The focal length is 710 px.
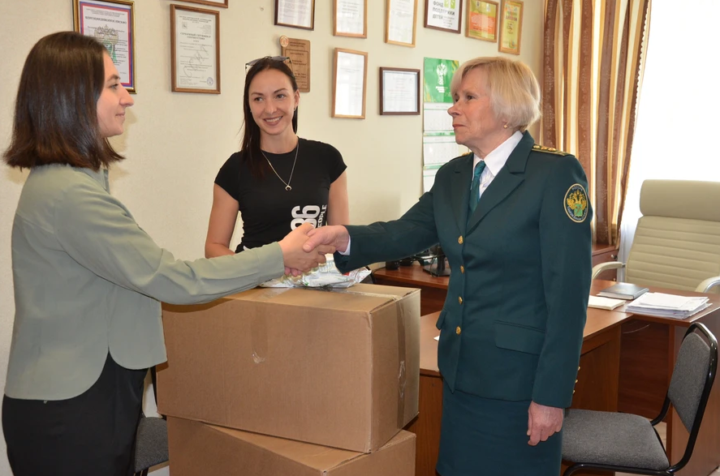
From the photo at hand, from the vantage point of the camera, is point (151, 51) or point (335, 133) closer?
point (151, 51)

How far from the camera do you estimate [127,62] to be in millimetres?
2629

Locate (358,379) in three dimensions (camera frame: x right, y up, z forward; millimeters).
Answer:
(-4, -302, 1504)

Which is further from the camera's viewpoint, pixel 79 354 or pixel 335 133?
pixel 335 133

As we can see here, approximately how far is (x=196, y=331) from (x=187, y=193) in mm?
1319

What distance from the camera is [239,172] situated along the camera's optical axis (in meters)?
2.35

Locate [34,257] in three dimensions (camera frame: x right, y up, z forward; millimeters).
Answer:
(-637, -38, 1377)

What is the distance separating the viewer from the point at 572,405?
309cm

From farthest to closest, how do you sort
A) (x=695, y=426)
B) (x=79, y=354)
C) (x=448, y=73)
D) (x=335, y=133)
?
(x=448, y=73) → (x=335, y=133) → (x=695, y=426) → (x=79, y=354)

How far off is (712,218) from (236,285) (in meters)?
3.36

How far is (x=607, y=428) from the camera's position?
240cm

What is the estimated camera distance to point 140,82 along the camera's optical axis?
2694 millimetres

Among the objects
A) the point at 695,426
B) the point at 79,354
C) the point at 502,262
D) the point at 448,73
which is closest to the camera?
the point at 79,354

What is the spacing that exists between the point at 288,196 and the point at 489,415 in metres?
0.97

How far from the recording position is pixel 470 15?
4.40 m

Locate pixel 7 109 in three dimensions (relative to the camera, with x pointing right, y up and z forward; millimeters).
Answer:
(-1179, 432, 2353)

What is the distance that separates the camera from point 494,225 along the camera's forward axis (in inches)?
67.6

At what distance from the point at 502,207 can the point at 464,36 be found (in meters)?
2.94

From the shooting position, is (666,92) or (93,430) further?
(666,92)

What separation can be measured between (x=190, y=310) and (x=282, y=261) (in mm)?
304

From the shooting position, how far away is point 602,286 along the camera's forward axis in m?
3.61

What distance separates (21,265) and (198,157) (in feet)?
5.25

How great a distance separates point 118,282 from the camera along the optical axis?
1.38m
